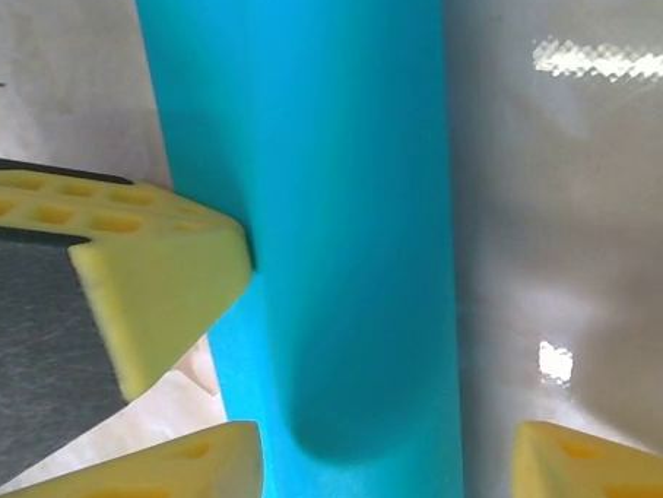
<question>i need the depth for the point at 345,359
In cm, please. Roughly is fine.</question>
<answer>9 cm</answer>
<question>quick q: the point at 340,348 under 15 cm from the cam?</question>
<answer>yes</answer>
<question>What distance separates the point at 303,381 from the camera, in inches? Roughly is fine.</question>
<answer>4 in</answer>
